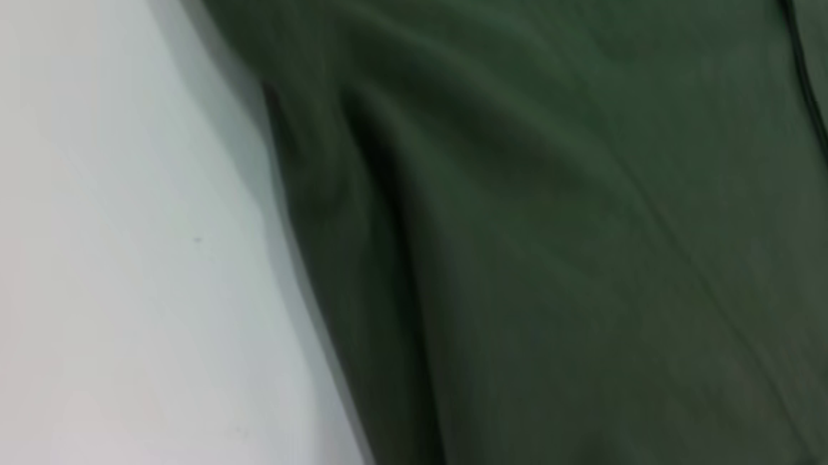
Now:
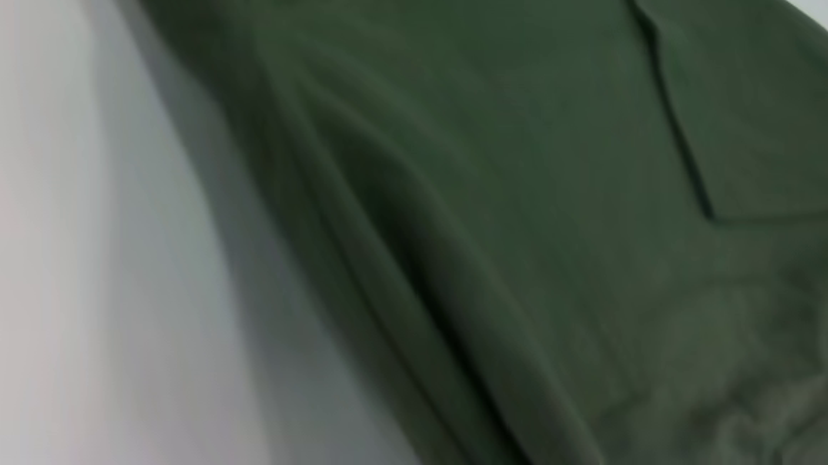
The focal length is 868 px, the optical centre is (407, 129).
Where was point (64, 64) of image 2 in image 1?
[165, 195]
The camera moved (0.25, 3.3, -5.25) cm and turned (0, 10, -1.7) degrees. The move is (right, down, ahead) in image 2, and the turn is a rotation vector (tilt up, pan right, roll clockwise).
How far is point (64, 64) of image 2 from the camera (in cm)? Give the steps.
In image 1: (165, 195)
Lens distortion: small
With the camera's turn undone = (165, 195) rotated by (0, -10, 1.7) degrees = (-11, 189)
Parallax in y = 189 − 64 = 125 px
Pixels from centre = 189 − 129 = 60 px
Depth = (focal length × move down − pixels from centre × move ahead) ÷ parallax = (868 × 3.3 − 60 × (-5.25)) ÷ 125 = (2864.4 − (-315)) ÷ 125 = 3179.4 ÷ 125 = 25.4 cm
